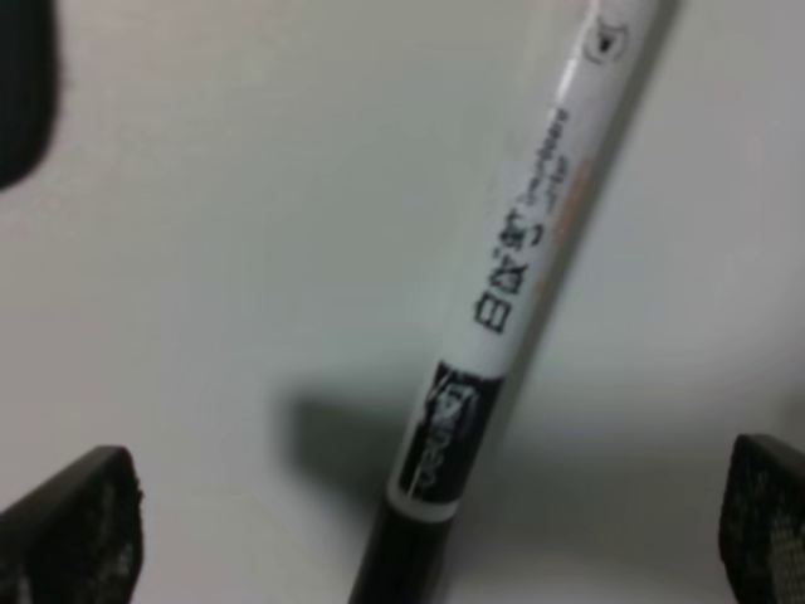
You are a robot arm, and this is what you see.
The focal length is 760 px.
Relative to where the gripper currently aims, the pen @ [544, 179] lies 1.9 centimetres right and 4.6 centimetres up.
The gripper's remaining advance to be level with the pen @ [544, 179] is 2.3 centimetres.
